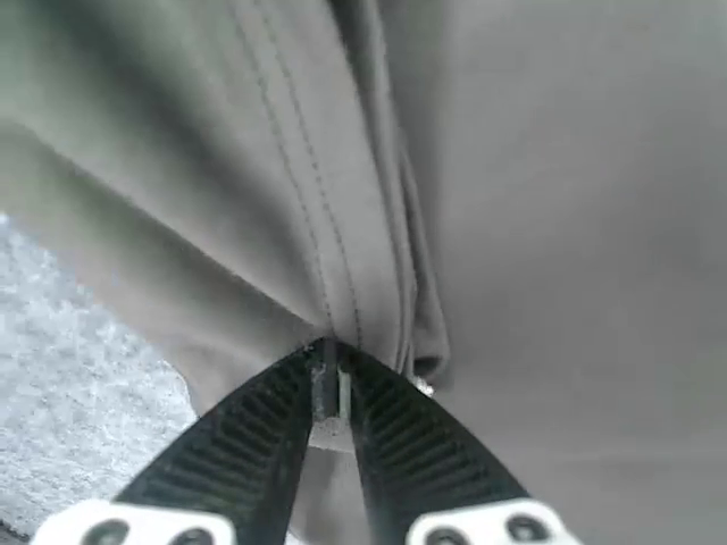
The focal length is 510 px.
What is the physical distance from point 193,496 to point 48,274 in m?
0.09

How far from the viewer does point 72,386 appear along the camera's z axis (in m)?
0.16

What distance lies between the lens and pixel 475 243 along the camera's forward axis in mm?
115

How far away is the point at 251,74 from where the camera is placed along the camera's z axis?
0.316ft

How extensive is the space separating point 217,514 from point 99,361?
9.7cm

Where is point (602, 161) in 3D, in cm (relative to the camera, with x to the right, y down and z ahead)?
(4.5, -2.2, 10.3)

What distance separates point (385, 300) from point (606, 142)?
0.06m

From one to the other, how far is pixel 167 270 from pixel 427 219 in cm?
6.4

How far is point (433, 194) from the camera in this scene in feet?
0.36

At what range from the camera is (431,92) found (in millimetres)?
97

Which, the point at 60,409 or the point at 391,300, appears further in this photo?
the point at 60,409

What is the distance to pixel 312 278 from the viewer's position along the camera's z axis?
0.12 m

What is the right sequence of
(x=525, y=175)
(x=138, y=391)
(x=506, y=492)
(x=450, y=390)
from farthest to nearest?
1. (x=138, y=391)
2. (x=450, y=390)
3. (x=525, y=175)
4. (x=506, y=492)

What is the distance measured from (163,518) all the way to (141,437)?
117 mm

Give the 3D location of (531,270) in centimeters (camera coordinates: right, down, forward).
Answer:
(3.6, -0.1, 11.8)

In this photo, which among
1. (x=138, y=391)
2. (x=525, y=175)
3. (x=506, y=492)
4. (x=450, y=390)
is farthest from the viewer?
(x=138, y=391)

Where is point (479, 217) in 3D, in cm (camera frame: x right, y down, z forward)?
(2.3, -1.2, 11.2)

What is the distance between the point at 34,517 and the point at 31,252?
161 mm

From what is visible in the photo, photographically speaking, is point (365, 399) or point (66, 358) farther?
point (66, 358)

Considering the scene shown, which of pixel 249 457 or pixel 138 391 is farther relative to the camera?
pixel 138 391

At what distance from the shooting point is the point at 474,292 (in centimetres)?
12.2

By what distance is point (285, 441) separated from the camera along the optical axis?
0.10 meters

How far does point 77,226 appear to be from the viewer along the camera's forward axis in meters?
0.12
